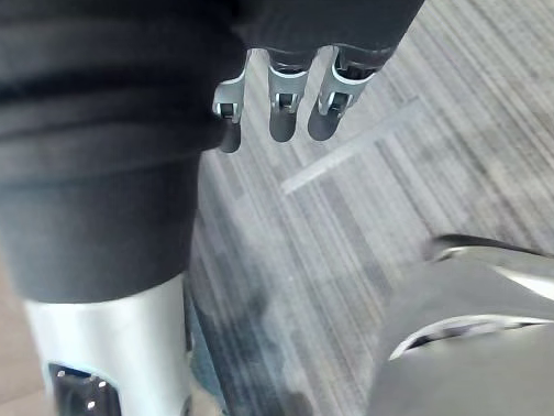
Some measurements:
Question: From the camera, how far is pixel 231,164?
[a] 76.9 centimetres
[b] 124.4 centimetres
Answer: a

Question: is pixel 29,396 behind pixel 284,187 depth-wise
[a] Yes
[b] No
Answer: b

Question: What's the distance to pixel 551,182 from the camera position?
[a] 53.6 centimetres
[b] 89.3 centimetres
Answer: a

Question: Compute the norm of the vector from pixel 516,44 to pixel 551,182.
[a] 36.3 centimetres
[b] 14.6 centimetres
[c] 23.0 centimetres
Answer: c

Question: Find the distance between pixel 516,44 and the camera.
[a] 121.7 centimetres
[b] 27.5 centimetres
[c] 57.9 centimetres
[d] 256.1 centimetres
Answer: c

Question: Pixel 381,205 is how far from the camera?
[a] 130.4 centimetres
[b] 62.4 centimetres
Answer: b

